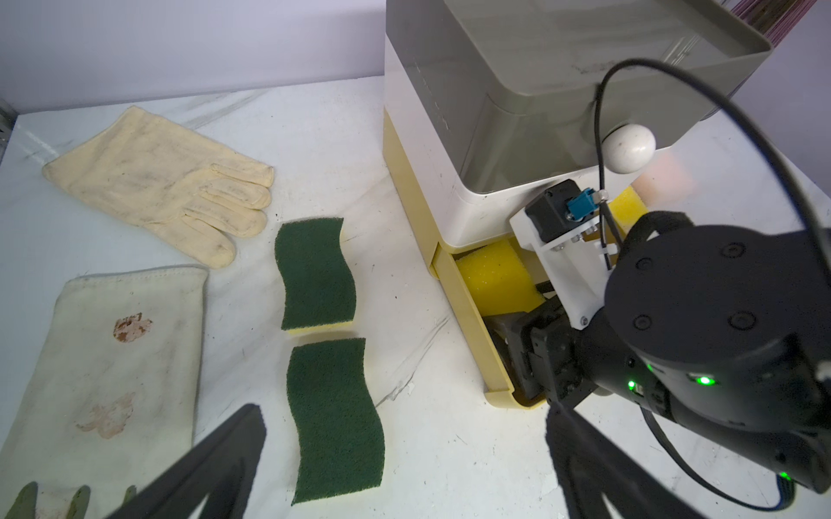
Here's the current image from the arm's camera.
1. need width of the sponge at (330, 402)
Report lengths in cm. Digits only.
6.9
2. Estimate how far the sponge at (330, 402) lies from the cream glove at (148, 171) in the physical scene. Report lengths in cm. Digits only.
34.0
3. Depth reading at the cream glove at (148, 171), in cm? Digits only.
35.2
